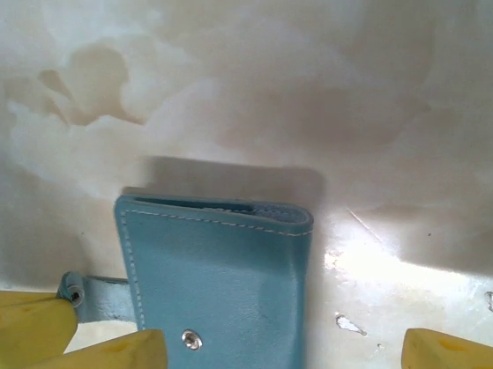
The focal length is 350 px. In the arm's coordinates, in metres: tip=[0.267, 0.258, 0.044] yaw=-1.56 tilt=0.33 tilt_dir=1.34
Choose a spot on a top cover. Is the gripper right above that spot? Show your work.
Top cover: at (220, 299)
Going straight down, the gripper lands at: (304, 302)
Offset right in the image ≈ -0.028 m
Offset up in the image ≈ -0.004 m
Image right, in the arm's axes = (cos(yaw), sin(yaw)) = (cos(-1.56), sin(-1.56)) = (0.011, -1.000)
Image up, in the arm's axes = (-sin(yaw), cos(yaw)) = (1.000, 0.011)
Move = offset right × image right + offset up × image up = -0.028 × (0.011, -1.000) + (-0.004) × (1.000, 0.011) = (-0.004, 0.028) m
Target = tip + move = (0.267, 0.258) + (-0.004, 0.028) = (0.263, 0.286) m
Length of the move = √((-0.004)² + 0.028²) = 0.028 m
Lined up (within 0.02 m)? 0.028 ≥ 0.02, so no
